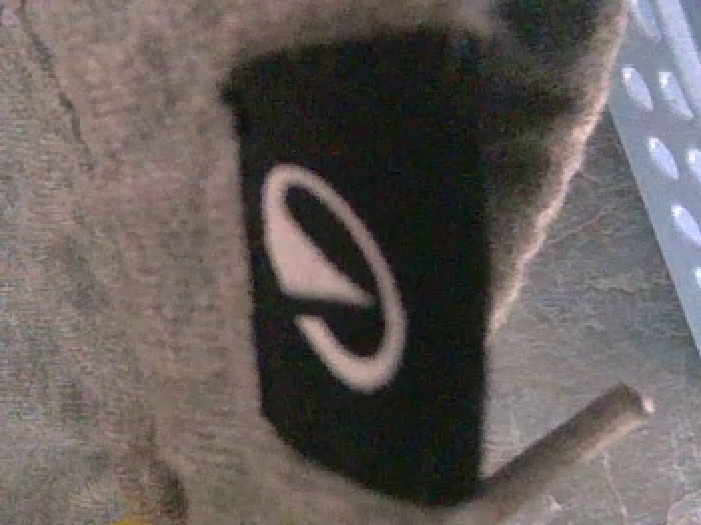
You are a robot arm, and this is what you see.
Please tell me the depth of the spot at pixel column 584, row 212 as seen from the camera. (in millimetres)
180 millimetres.
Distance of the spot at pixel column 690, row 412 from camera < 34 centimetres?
Yes.
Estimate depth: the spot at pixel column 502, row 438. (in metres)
0.192 metres.
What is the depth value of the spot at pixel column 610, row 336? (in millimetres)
189 millimetres.
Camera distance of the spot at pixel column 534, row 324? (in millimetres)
185 millimetres.
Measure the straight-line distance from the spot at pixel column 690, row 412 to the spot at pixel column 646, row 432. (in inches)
0.5 inches.
